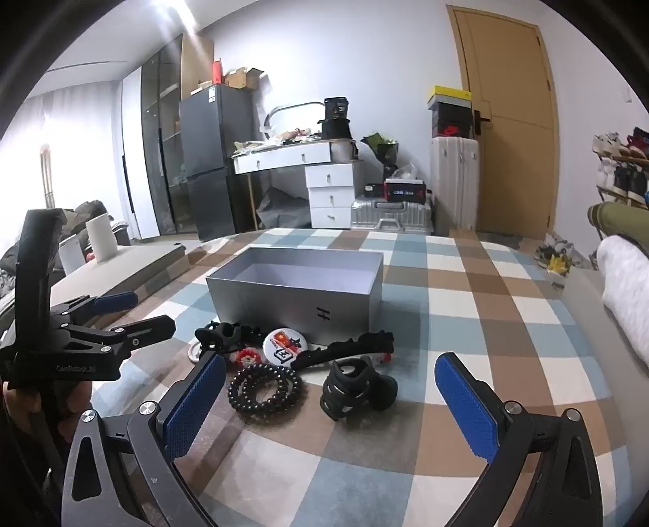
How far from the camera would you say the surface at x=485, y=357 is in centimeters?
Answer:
20.2 centimetres
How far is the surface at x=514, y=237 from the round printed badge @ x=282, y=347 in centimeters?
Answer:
218.4 centimetres
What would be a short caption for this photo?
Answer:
Hair accessories and badges beside a box
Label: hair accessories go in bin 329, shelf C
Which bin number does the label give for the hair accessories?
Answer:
The label says they go in bin 329.
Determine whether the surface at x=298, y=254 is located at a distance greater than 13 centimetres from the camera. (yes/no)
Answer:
yes
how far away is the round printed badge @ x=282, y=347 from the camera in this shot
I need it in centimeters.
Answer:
22.6 centimetres
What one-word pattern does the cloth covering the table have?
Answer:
Checkered
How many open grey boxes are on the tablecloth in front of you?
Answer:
One
